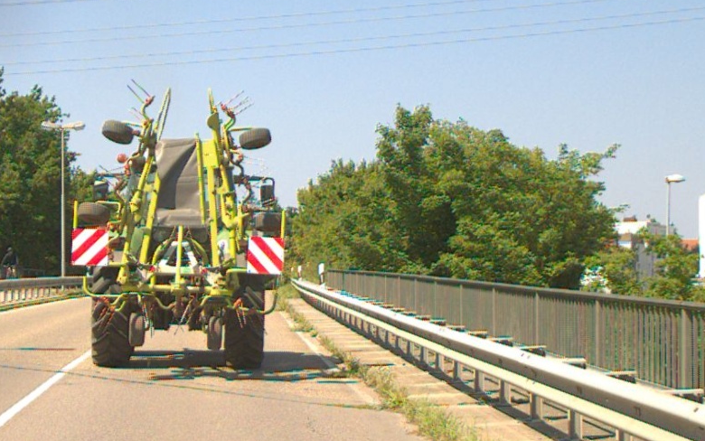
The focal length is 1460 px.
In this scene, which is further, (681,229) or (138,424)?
(681,229)

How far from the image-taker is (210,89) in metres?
17.6

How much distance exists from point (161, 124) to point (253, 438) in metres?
6.50

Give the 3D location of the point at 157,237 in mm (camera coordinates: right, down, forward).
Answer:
(-2596, 210, 19270)

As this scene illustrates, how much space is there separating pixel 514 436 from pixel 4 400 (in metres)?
5.68

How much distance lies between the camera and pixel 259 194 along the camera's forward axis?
17.3 metres

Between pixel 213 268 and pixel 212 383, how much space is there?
1306mm

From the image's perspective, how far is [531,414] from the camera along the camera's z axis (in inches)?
519

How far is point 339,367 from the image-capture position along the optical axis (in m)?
19.8

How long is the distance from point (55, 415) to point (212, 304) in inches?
161

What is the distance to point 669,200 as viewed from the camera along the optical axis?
45.5 metres

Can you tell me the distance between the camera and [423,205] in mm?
43630

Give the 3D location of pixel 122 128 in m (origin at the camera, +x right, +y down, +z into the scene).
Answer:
(-2.78, -1.06, 17.51)

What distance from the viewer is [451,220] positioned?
45.5 metres

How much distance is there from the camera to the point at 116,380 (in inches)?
682

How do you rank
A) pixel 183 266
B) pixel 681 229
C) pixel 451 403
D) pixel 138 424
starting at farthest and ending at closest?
pixel 681 229
pixel 183 266
pixel 451 403
pixel 138 424

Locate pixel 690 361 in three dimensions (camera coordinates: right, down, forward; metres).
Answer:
(2.63, 1.06, 11.74)

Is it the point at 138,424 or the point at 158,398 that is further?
the point at 158,398

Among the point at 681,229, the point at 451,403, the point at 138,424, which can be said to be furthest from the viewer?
the point at 681,229

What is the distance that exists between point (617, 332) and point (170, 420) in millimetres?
4185

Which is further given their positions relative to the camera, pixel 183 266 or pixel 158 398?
pixel 183 266

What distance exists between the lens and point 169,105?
18.3 meters

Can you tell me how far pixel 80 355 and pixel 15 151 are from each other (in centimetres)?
5282
